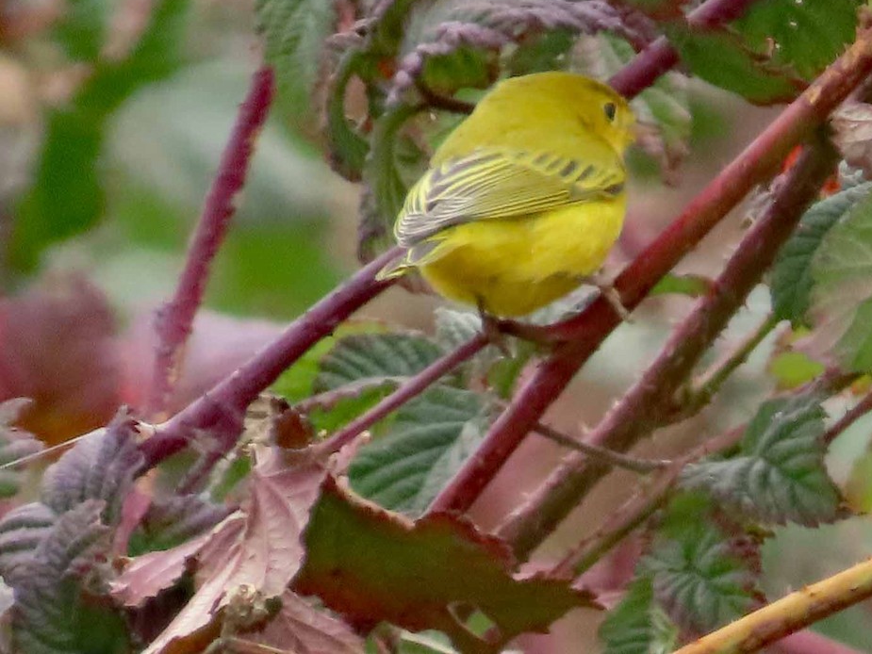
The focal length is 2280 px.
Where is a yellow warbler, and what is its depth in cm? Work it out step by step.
Pixel: (520, 195)
Endpoints: (439, 292), (609, 89)
Apparent span = sqrt((609 - 439)**2 + (292 - 89)**2) = 265 px
Actual span ~ 6.8 cm
Distance = focal length * actual span / apparent span = 2280 * 6.8 / 265 = 58.5 cm
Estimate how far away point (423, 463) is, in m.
0.468
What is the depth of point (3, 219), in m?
0.753
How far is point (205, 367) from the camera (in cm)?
53.2
